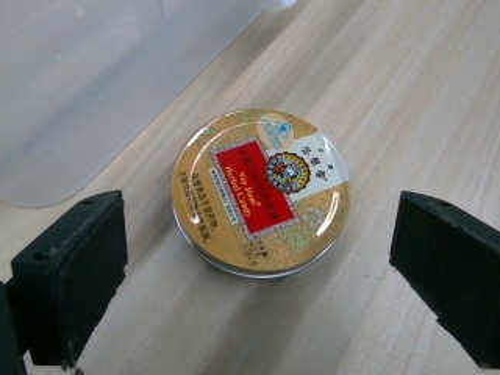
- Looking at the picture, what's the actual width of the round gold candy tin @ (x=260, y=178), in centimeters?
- 6.8 cm.
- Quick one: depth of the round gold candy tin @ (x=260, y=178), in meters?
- 0.134 m.
